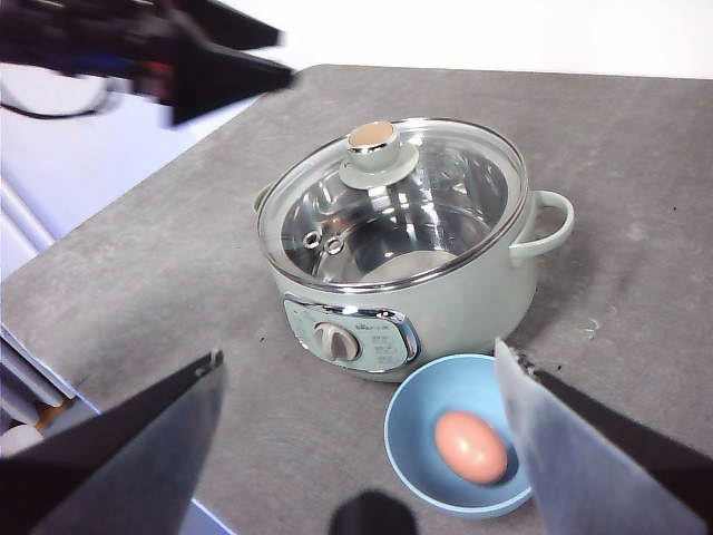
From the end effector fingertips to the egg at (470, 446) it is 10.1 in.
Measured against the claw, the plate at (401, 412) lies right.
The axial distance from the jaws to the plate at (401, 412) is 7.9 in.
In the gripper's camera frame, the direction toward the plate at (401, 412) is down.
